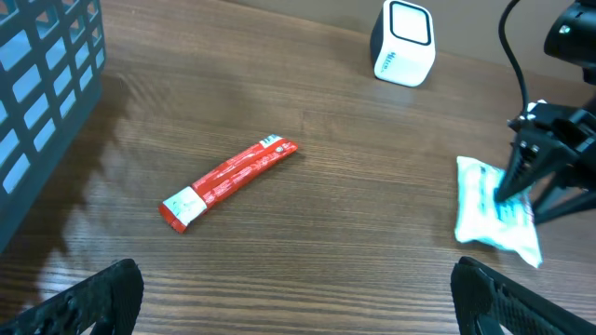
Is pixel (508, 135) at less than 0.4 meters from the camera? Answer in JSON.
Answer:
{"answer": false}
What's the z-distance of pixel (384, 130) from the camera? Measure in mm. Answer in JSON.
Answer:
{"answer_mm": 408}
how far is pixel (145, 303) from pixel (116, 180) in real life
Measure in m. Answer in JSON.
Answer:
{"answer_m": 0.114}
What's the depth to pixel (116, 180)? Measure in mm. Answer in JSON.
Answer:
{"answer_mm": 266}
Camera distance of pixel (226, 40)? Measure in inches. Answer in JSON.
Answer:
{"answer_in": 18.1}
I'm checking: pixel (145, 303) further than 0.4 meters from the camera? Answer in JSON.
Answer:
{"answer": false}
